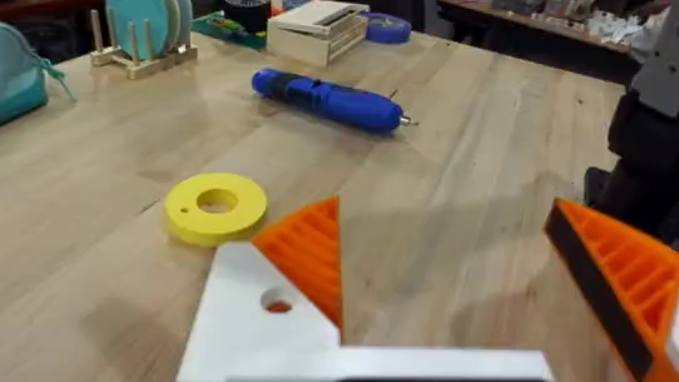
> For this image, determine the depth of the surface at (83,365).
291 mm
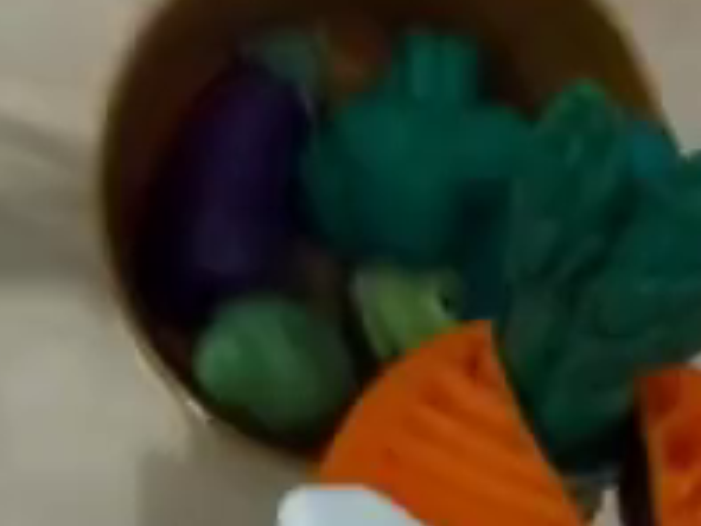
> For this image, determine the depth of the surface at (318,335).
331 mm
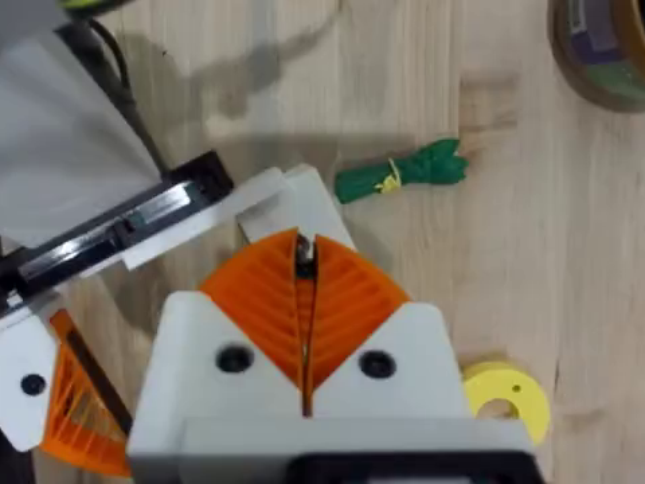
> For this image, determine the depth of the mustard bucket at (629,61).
313 mm
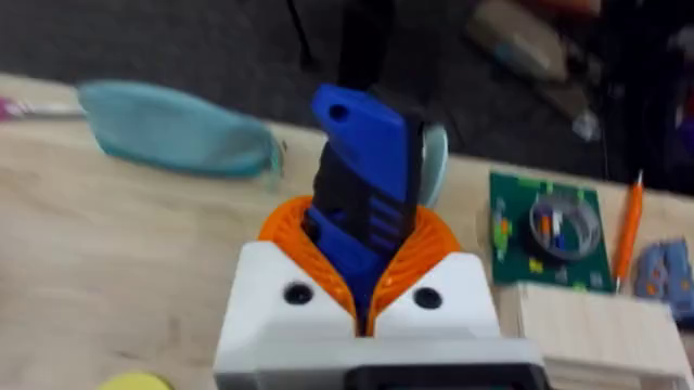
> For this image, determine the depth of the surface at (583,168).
1592 mm
